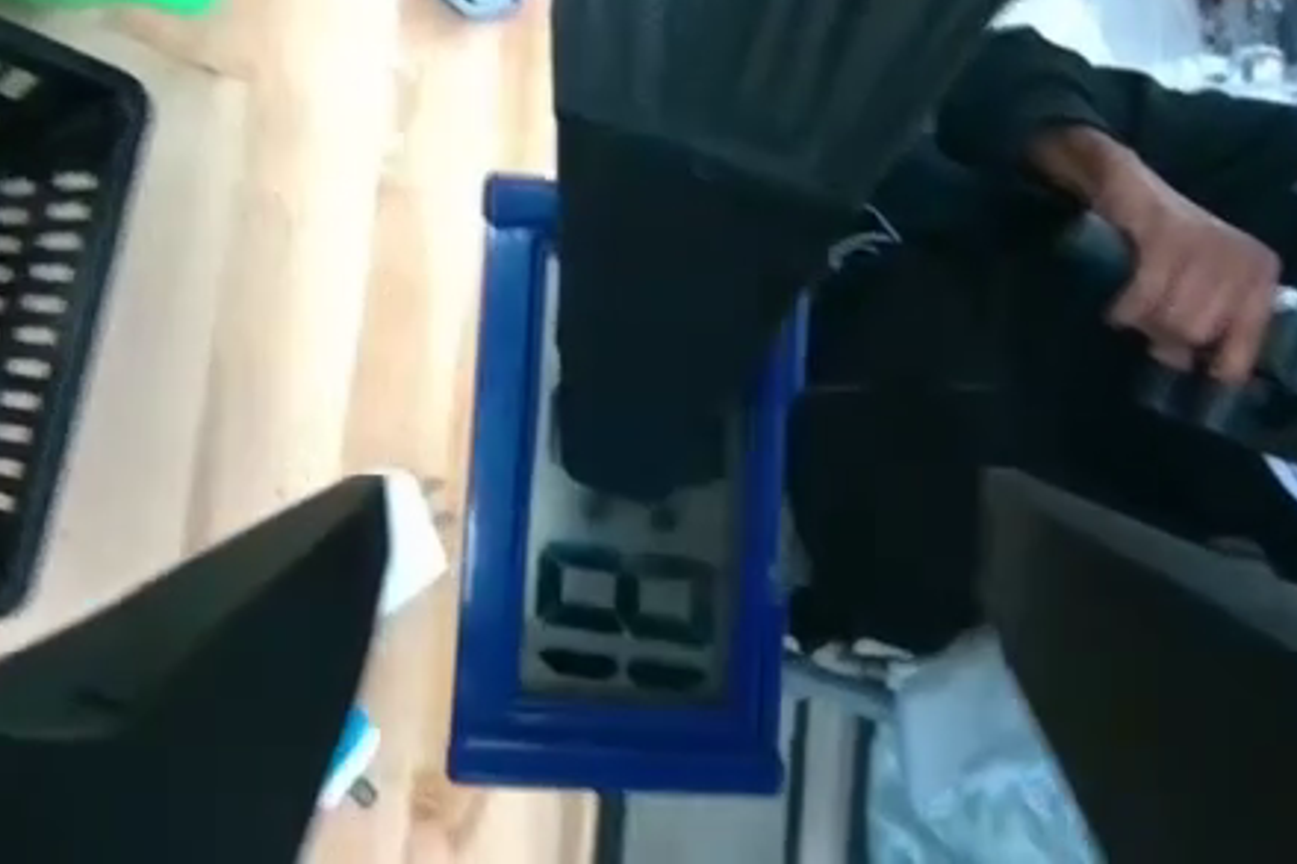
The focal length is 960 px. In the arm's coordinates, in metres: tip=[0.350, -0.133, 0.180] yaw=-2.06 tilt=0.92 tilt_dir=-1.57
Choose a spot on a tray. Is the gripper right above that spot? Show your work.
Tray: at (48, 334)
Going straight down, the gripper lands at: (57, 438)
Offset right in the picture ≈ -0.016 m
Offset up in the picture ≈ 0.024 m
Picture right, in the arm's axes = (cos(yaw), sin(yaw)) = (cos(-2.06), sin(-2.06)) = (-0.470, -0.883)
Picture up, in the arm's axes = (-sin(yaw), cos(yaw)) = (0.883, -0.470)
Move = offset right * picture right + offset up * picture up = -0.016 * (-0.470, -0.883) + 0.024 * (0.883, -0.470) = (0.029, 0.003) m
Target = tip + move = (0.350, -0.133) + (0.029, 0.003) = (0.379, -0.130) m
Distance to move = sqrt(0.029^2 + 0.003^2) = 0.029 m
Lined up (within 0.02 m)? 0.029 >= 0.02, so no
